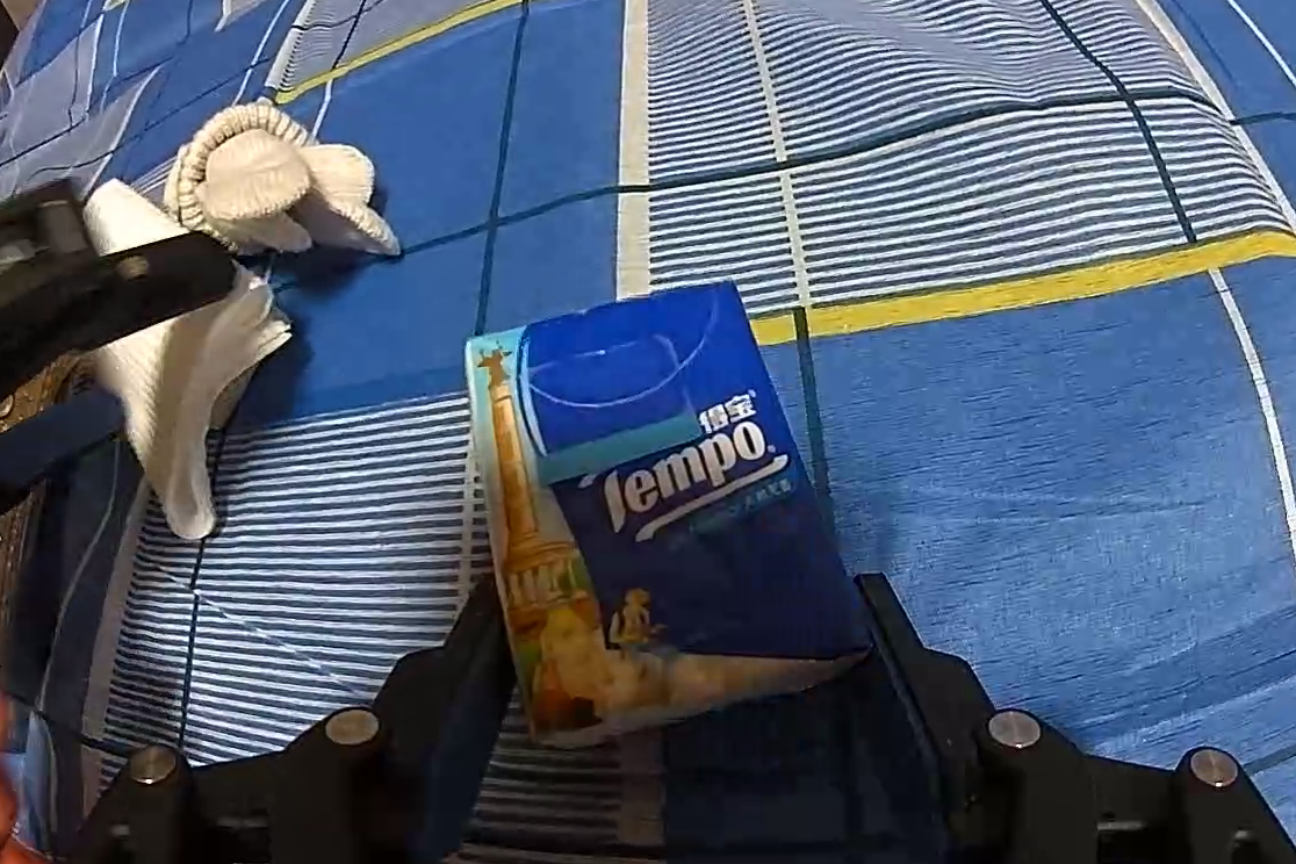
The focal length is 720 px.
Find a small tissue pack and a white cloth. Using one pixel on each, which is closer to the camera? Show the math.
Small tissue pack: at (669, 569), depth: about 10.0 cm
White cloth: at (178, 375), depth: about 14.9 cm
Compare the depths: 10.0 < 14.9
Answer: small tissue pack
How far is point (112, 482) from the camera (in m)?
0.191
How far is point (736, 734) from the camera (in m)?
0.116
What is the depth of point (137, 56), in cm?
41.0
